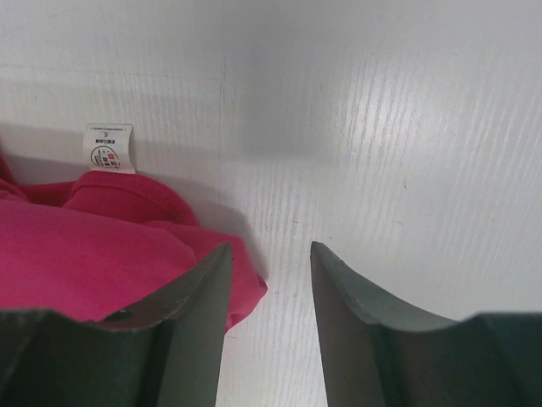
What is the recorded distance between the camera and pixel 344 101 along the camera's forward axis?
17.1 centimetres

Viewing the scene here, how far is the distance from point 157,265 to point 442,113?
15.7 cm

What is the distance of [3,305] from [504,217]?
10.52 inches

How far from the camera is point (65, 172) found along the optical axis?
0.201 metres

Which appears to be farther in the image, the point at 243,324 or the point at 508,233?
the point at 243,324

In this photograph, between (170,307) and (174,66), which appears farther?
(174,66)

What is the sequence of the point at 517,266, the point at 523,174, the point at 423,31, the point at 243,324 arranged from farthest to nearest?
1. the point at 243,324
2. the point at 517,266
3. the point at 523,174
4. the point at 423,31

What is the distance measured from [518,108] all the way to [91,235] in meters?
0.214

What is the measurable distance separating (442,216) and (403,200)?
0.025 meters

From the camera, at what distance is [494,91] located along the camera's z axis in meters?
0.163

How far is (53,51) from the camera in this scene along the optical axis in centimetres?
17.4

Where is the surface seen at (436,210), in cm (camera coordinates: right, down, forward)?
(9.3, 0.4, 19.0)

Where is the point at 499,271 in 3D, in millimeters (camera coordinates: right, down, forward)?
(138, 41, 202)

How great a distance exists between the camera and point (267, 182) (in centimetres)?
19.3

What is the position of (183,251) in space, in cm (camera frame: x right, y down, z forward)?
(-4.2, 2.3, 16.5)

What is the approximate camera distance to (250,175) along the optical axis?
19.2 cm

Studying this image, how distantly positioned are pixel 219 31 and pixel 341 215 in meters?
0.115

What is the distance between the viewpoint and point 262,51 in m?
0.165

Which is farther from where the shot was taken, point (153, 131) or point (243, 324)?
point (243, 324)

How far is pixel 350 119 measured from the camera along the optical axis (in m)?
0.174

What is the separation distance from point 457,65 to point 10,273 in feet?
0.762

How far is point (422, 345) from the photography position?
0.141 ft

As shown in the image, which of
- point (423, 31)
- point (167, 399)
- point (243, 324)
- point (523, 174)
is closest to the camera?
point (167, 399)
